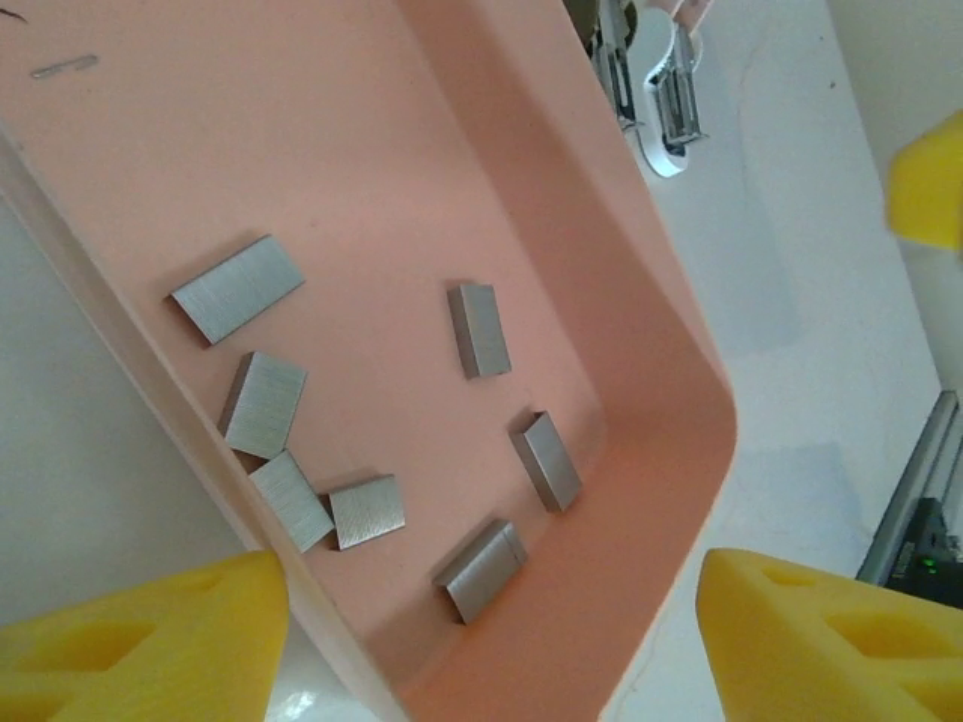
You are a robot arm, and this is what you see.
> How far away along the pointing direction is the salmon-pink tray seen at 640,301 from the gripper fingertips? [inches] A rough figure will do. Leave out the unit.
4
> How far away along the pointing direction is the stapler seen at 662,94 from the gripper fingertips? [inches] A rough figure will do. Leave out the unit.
8
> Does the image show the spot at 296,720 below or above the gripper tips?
below
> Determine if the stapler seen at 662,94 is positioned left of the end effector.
no
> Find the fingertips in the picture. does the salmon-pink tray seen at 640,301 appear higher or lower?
higher
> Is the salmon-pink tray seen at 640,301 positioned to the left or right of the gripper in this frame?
right
